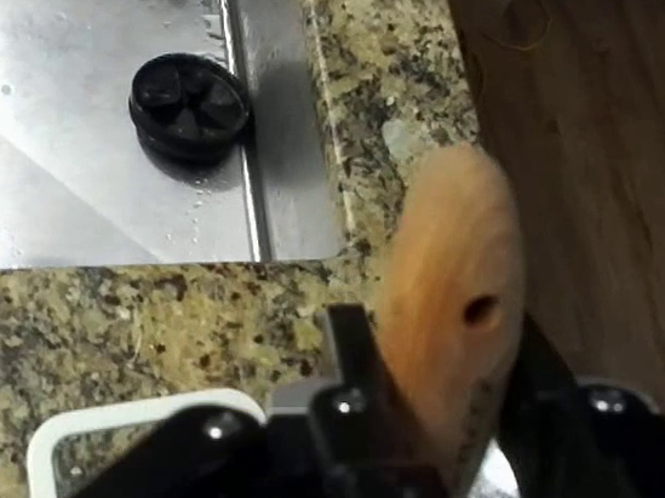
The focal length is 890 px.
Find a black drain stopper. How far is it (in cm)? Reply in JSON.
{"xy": [189, 106], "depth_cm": 62.3}
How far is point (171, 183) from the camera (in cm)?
62.6
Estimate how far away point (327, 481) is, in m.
0.112
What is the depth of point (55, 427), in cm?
28.4
